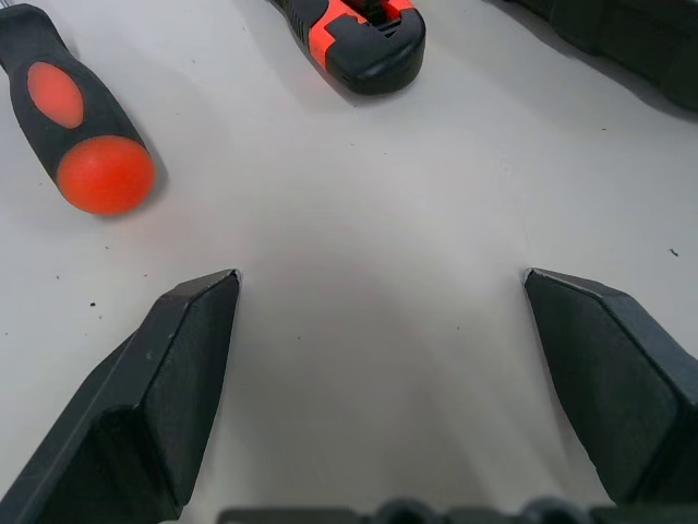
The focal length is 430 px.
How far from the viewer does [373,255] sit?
10.7 cm

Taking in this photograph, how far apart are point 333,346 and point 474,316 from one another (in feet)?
0.110

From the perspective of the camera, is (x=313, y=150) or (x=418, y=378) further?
(x=313, y=150)

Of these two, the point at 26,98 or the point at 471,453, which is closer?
the point at 471,453

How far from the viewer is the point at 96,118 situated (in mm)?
112

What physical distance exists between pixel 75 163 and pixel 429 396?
0.101 meters

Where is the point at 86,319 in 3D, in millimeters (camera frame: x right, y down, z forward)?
(-64, 14, 104)

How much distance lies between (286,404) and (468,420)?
0.039 m

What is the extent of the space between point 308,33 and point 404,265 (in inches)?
3.52

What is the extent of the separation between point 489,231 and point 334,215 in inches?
1.60

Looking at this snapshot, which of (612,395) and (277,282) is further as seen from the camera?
(277,282)

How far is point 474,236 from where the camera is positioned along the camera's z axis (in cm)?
11.3

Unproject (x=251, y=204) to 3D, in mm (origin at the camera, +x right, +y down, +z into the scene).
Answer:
(-27, -16, 119)

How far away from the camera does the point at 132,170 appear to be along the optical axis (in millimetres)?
112

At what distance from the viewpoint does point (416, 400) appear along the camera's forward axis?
0.093 meters

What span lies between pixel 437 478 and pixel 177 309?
0.196ft

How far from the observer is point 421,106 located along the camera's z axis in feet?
0.452

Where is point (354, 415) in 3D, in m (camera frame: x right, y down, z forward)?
(0.001, 0.032, 0.092)

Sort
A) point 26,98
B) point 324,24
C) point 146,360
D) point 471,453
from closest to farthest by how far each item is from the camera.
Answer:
point 146,360, point 471,453, point 26,98, point 324,24

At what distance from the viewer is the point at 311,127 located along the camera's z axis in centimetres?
13.1

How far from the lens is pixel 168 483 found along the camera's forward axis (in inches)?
2.58

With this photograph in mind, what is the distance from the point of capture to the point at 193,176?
125 mm

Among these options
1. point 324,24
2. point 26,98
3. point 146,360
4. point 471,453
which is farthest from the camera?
point 324,24
